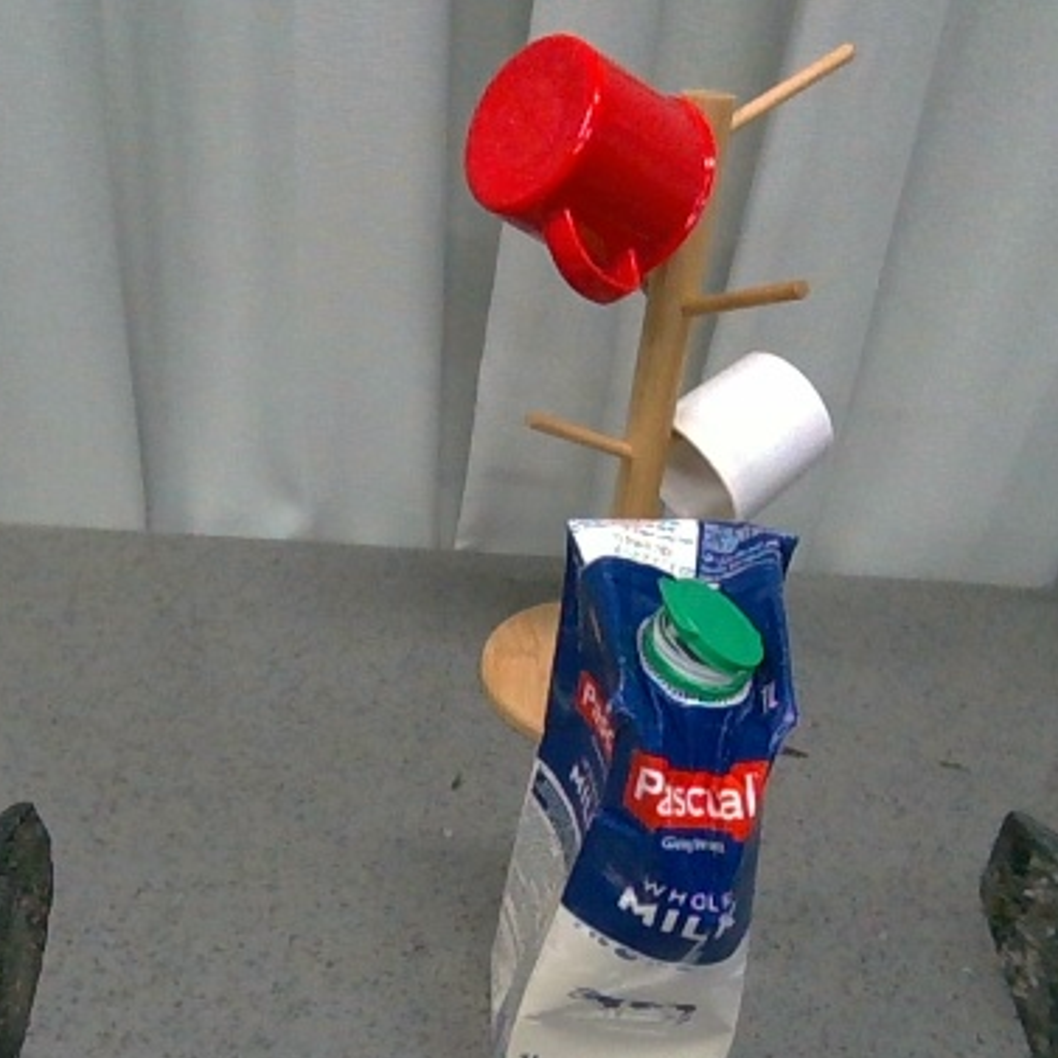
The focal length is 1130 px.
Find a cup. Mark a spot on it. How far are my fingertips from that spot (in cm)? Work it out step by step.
Where the fingertips would meet: at (519, 847), depth ≈ 10.2 cm
Cup: at (590, 161), depth ≈ 39.3 cm
Ahead = object depth − fingertip depth = 39.3 − 10.2 = 29.1 cm
Right of the fingertips ≈ 5.5 cm
Down from the fingertips ≈ -18.8 cm
Distance = √(ahead² + right² + down²) = √(29.1² + 5.5² + (-18.8)²) = 35.1 cm
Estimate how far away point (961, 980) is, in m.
0.447
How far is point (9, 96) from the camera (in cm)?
58.0
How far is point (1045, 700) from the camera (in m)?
0.616
